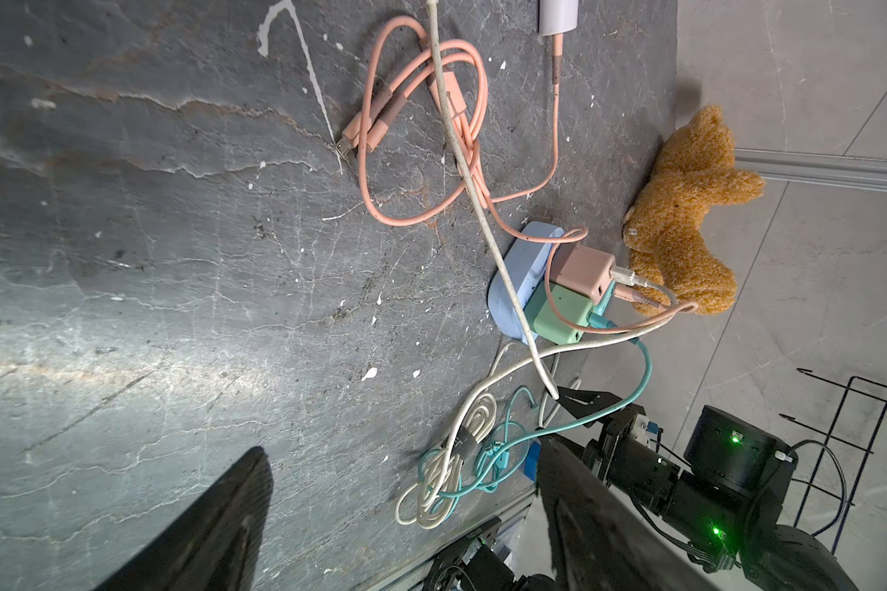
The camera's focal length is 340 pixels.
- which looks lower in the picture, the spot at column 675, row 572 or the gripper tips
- The spot at column 675, row 572.
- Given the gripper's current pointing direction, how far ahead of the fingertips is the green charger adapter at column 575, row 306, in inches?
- ~7.0 inches.
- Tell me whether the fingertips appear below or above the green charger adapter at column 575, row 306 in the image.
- Below.
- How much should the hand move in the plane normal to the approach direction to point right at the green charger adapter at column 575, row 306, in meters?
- 0.141 meters to the right / 0.058 meters down.
